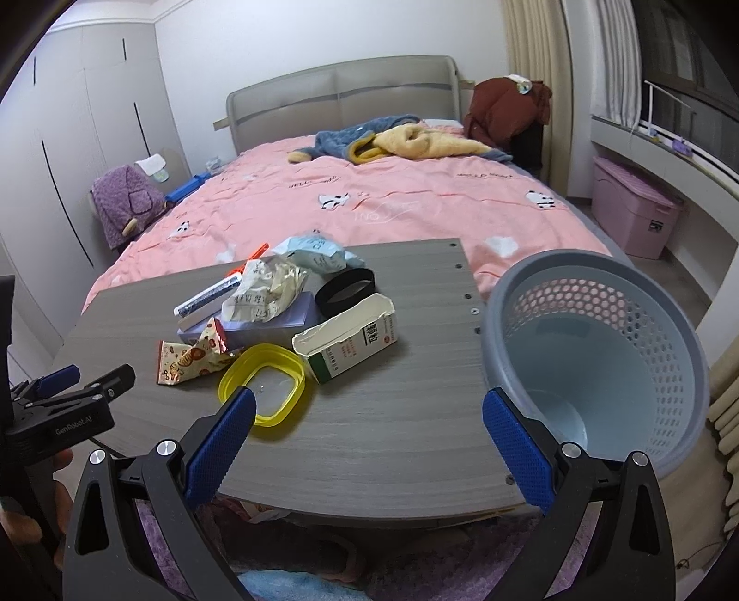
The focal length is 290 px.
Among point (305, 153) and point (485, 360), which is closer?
point (485, 360)

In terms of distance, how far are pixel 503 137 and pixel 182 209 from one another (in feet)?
5.391

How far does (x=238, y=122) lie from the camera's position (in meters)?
1.785

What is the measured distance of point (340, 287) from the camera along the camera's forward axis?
304mm

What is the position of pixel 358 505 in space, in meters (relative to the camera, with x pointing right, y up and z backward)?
(-0.008, -0.126, -0.152)

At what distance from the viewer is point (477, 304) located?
26.5 centimetres

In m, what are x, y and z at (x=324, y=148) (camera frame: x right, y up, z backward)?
(-0.207, 0.727, -1.120)

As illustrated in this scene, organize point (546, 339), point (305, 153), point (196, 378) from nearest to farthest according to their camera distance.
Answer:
point (196, 378) → point (546, 339) → point (305, 153)

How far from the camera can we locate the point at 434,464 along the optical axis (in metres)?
0.165

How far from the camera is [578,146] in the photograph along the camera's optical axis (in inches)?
54.08

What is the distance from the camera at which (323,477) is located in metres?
0.168

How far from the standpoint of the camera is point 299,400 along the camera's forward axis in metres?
0.216

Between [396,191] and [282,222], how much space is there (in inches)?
10.55

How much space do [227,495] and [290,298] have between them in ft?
0.563

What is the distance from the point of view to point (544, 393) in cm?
39.7

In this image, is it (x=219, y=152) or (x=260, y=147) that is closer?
(x=260, y=147)

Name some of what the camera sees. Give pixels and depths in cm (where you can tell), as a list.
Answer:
- opened white-and-green carton [346,340]: 21.2 cm
- pink storage box [635,212]
- grey perforated bin [596,360]: 30.6 cm
- red-and-white snack wrapper [190,358]: 21.9 cm
- yellow plastic lid [263,383]: 23.0 cm
- light-blue packet [316,252]: 24.9 cm

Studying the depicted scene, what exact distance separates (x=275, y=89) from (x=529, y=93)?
1.823 metres
